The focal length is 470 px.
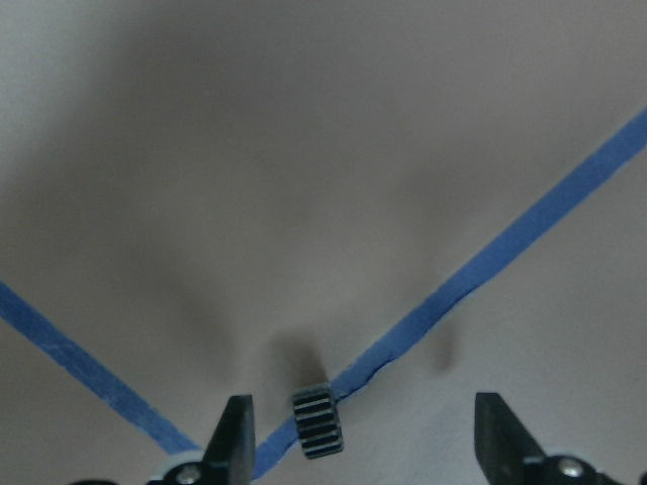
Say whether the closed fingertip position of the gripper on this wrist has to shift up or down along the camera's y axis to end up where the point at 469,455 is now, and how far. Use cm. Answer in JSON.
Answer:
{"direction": "down", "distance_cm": 2.0}

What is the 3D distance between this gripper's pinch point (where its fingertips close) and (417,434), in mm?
25

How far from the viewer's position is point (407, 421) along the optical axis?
168mm

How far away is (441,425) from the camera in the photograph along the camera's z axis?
16.9 cm

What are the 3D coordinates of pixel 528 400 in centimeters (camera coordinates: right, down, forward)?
(7.2, 5.6, 16.8)

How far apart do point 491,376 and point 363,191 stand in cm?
8.0

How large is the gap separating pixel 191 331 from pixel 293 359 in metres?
0.035

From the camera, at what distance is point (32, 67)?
0.445 feet

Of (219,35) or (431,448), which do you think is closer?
(219,35)

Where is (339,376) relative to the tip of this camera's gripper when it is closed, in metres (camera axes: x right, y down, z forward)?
(-0.008, -0.012, 0.002)

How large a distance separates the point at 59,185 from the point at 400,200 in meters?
0.106

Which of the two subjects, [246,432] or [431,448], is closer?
[246,432]

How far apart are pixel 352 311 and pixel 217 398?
0.184ft

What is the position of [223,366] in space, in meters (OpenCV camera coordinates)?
(-0.035, 0.042, 0.160)

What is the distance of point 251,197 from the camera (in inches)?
5.78

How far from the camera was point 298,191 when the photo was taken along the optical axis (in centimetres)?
14.7

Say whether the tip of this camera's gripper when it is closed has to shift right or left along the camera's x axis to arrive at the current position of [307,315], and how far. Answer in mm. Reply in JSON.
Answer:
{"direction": "left", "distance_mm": 19}

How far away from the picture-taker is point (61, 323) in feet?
0.506

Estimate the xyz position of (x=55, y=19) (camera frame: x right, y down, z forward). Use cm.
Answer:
(-7.7, -6.4, 13.3)

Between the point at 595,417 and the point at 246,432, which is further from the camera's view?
the point at 595,417

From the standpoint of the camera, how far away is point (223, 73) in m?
0.138

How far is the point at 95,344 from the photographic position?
15.6cm

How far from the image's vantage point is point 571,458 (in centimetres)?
10.7

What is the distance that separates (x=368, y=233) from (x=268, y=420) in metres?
0.075

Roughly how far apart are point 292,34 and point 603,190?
0.358ft
